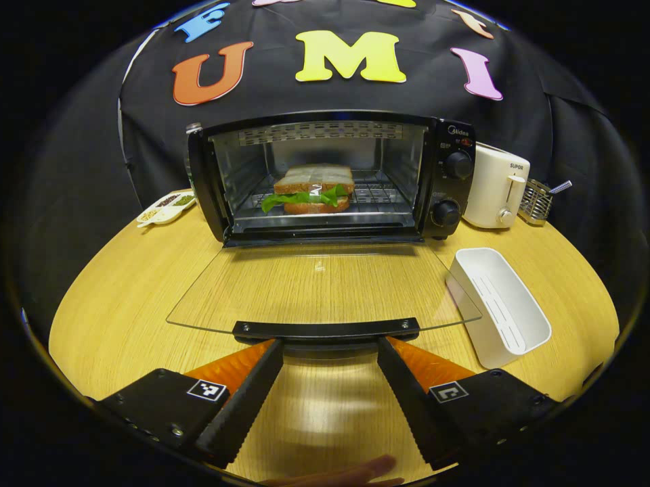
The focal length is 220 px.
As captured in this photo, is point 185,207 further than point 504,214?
Yes

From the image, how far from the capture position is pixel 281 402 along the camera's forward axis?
0.423 ft

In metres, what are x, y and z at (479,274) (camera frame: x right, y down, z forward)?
(0.189, 0.043, 0.214)

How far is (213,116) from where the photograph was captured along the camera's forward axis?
19.61 inches

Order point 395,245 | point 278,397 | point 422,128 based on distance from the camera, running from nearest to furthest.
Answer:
point 278,397 → point 422,128 → point 395,245

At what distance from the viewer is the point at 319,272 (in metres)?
0.256

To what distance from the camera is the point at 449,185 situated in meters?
0.213

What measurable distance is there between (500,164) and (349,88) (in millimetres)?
490

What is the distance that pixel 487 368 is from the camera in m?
0.119

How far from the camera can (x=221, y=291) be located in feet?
0.778

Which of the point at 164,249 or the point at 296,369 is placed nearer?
the point at 296,369

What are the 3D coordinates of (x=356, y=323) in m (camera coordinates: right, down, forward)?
(0.022, 0.066, 0.146)

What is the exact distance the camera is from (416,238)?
0.264 meters

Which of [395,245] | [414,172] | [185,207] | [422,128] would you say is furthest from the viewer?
[185,207]

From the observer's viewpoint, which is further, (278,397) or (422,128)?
(422,128)

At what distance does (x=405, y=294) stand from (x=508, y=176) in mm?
256

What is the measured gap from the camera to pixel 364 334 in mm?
136

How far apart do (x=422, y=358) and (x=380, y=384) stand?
0.231 feet

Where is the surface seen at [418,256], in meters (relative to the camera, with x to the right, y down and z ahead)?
(0.123, 0.019, 0.267)

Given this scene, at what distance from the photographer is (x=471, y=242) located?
0.922 ft

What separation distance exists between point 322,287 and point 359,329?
0.325ft

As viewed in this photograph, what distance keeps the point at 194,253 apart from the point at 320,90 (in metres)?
0.575

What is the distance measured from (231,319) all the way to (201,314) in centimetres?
4.1
